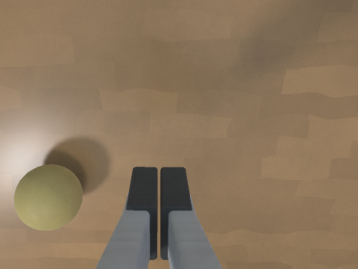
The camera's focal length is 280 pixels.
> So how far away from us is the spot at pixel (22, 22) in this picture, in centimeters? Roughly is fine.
16
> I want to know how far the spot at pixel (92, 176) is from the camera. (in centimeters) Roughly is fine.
20
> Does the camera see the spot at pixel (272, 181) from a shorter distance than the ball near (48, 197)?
no
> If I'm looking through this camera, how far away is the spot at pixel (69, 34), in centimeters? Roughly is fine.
17
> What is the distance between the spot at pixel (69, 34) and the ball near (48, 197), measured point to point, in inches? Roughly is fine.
4
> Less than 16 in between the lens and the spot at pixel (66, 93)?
yes
